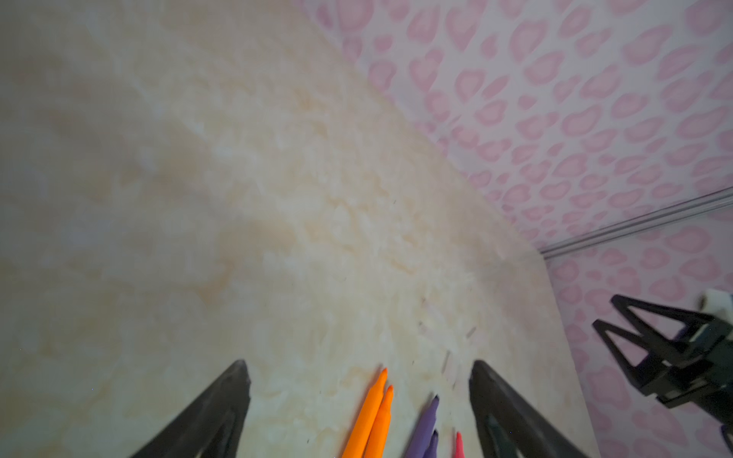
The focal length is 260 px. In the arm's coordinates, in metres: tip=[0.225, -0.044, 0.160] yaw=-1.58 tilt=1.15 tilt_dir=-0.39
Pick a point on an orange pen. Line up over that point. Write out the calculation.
Orange pen: at (378, 437)
Spot straight below the gripper: (231, 384)
Offset right in the image ≈ 0.138 m
Offset up in the image ≈ -0.039 m
Image right, in the arm's axes = (cos(yaw), sin(yaw)) = (cos(-1.58), sin(-1.58)) = (-0.009, -1.000)
Image up, in the arm's axes = (-sin(yaw), cos(yaw)) = (1.000, -0.009)
Move = offset right × image right + offset up × image up = 0.138 × (-0.009, -1.000) + (-0.039) × (1.000, -0.009) = (-0.040, -0.138) m
New position = tip + move = (0.225, -0.044) + (-0.040, -0.138) = (0.185, -0.182) m
Length of the move = √((-0.040)² + (-0.138)²) = 0.144 m
Lined up before moving (within 0.02 m)? 0.144 ≥ 0.02, so no
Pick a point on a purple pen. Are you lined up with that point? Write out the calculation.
Purple pen: at (426, 423)
Spot straight below the gripper: (231, 384)
Offset right in the image ≈ 0.208 m
Offset up in the image ≈ -0.032 m
Image right, in the arm's axes = (cos(yaw), sin(yaw)) = (cos(-1.58), sin(-1.58)) = (-0.009, -1.000)
Image up, in the arm's axes = (-sin(yaw), cos(yaw)) = (1.000, -0.009)
Move = offset right × image right + offset up × image up = 0.208 × (-0.009, -1.000) + (-0.032) × (1.000, -0.009) = (-0.034, -0.208) m
New position = tip + move = (0.225, -0.044) + (-0.034, -0.208) = (0.191, -0.252) m
Length of the move = √((-0.034)² + (-0.208)²) = 0.211 m
Lined up (within 0.02 m)? 0.211 ≥ 0.02, so no
